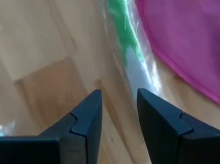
Q: So if I just push forward from here, do I pass within 1 cm of the green-handled brush at <122, 46>? Yes or no?
A: no
Q: Forward distance along the gripper's axis, fingertips to the green-handled brush at <122, 46>?
A: ~2.3 cm
